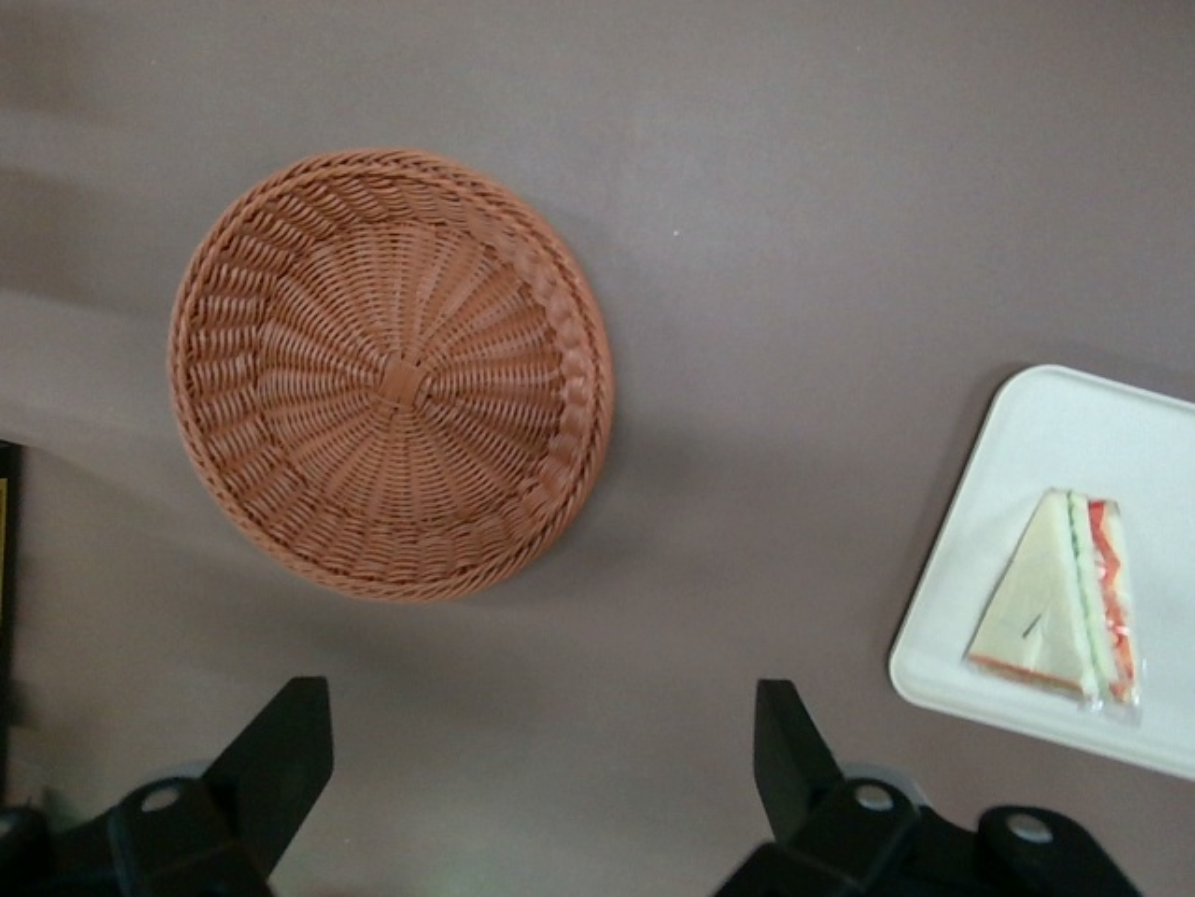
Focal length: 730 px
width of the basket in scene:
28.8 cm
